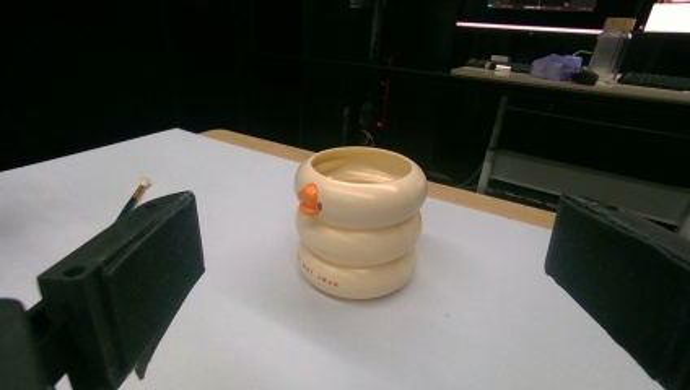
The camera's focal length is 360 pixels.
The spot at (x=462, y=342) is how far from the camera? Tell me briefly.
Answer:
Approximately 24.6 centimeters.
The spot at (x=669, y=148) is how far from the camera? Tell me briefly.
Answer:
Approximately 131.0 centimeters.
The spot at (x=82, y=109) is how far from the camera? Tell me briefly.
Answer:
Approximately 109.9 centimeters.
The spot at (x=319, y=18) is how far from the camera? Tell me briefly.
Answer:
Approximately 144.3 centimeters.
